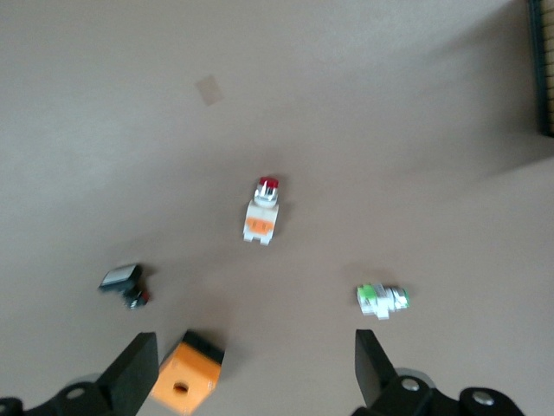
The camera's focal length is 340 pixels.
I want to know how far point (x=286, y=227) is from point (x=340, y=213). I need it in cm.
Best guess: 7.2cm.
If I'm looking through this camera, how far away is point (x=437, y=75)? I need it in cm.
Point (x=437, y=75) sits about 37.2cm away.
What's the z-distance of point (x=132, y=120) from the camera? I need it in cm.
Point (x=132, y=120) sits about 40.4cm away.
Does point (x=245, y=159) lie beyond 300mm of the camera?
yes
